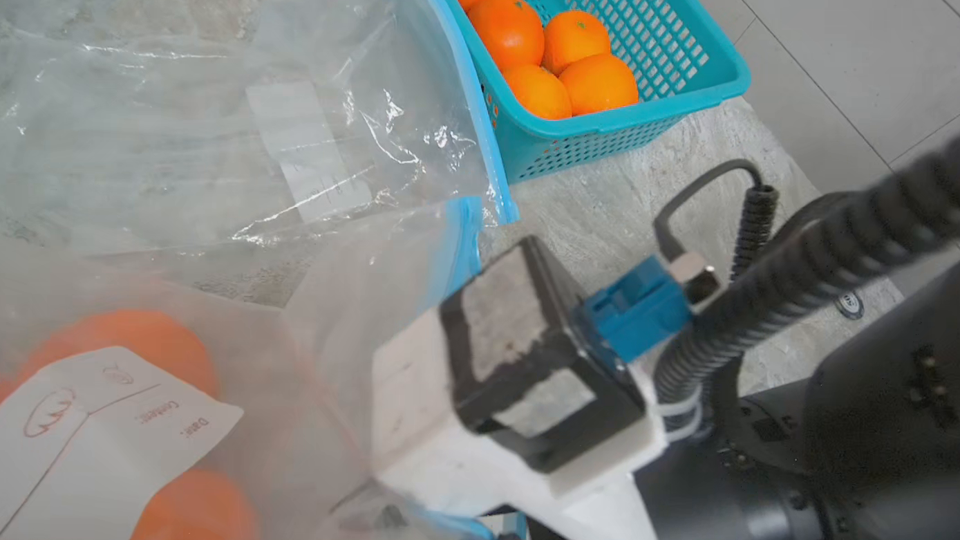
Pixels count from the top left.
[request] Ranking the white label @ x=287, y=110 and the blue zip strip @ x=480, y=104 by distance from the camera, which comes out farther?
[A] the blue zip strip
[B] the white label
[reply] [B] the white label
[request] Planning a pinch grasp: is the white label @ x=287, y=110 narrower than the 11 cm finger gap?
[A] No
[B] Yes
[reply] [B] Yes
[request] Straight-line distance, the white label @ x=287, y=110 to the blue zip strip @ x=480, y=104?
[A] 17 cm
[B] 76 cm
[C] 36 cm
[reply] [A] 17 cm
